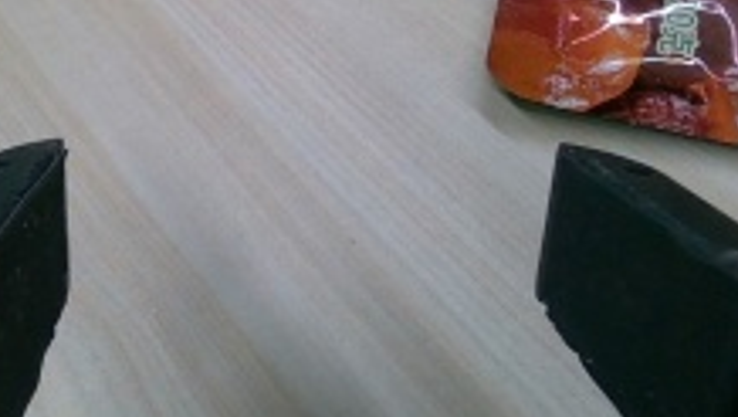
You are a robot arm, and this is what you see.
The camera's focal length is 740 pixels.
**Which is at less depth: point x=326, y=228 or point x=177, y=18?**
point x=326, y=228

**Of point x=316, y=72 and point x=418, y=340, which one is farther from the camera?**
point x=316, y=72

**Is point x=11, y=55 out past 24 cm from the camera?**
no

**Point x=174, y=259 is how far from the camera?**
around 14.7 cm

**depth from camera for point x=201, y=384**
around 13.7 cm

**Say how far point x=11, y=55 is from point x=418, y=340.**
around 12.0 cm

